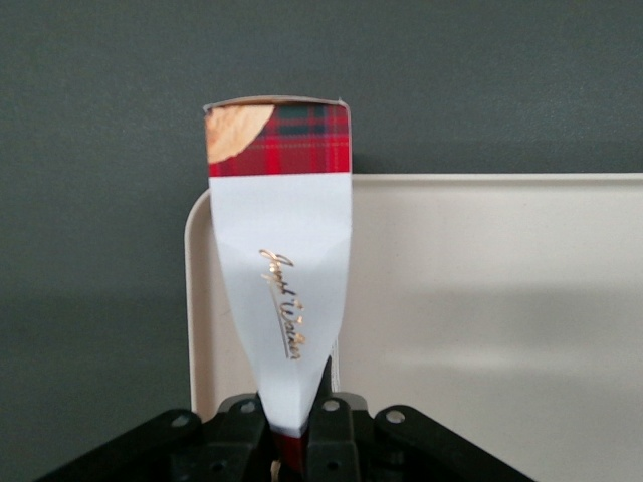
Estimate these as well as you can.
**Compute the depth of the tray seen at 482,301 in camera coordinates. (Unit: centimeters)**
It's roughly 21.6 centimetres from the lens.

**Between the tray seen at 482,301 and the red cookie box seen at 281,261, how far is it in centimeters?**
Looks like 15.1 centimetres.

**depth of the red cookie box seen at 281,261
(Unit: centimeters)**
About 10.6 centimetres.

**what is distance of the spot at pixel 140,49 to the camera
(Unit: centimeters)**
About 20.8 centimetres from the camera.

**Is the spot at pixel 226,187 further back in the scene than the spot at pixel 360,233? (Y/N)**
N

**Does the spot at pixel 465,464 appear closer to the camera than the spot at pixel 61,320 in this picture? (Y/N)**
Y

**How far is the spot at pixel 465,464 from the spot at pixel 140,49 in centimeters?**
About 23.6 centimetres, straight-line.

